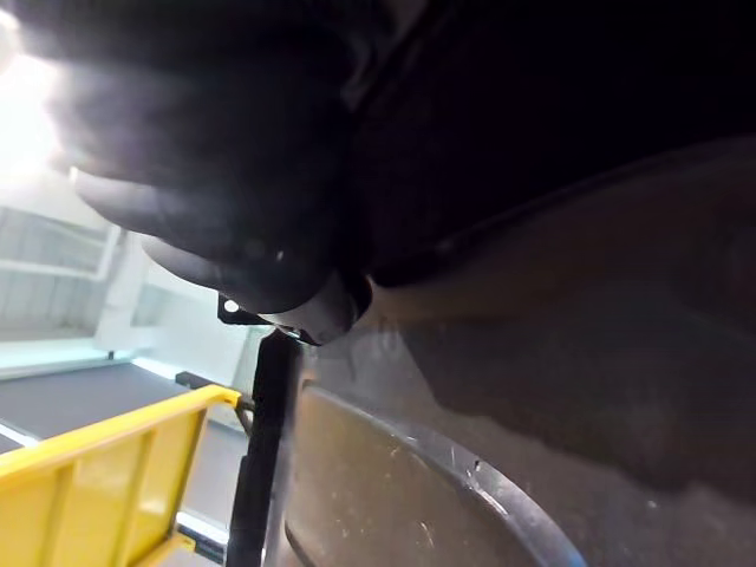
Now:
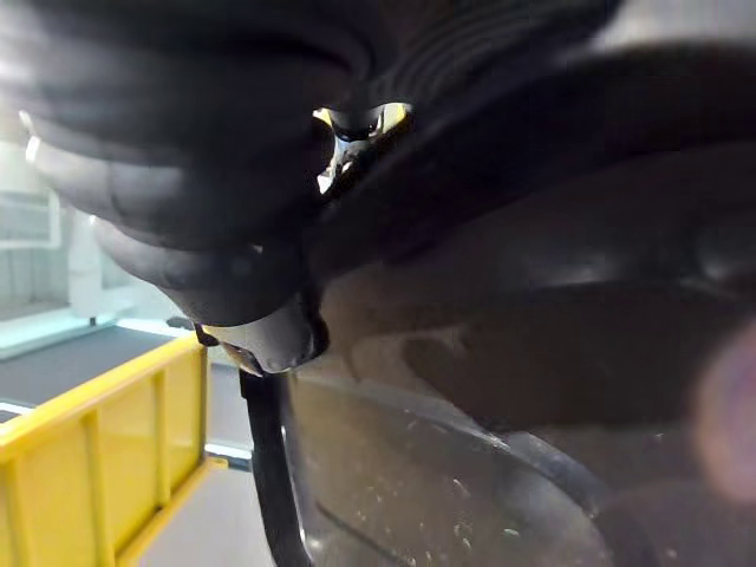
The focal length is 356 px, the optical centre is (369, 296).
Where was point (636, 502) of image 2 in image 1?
out of view
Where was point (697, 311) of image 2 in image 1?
out of view
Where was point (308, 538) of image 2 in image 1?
out of view
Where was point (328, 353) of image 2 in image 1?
on the gripper
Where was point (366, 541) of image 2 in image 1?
out of view
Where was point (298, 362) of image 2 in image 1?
on the gripper
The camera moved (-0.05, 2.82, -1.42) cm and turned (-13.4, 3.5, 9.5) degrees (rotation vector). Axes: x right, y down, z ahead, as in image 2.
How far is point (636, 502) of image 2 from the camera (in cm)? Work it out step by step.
Match in image 1: out of view, so can't triangulate
Estimated depth ~ 6.8 cm
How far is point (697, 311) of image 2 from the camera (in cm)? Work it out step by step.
Match in image 1: out of view, so can't triangulate
Estimated depth ~ 6.0 cm
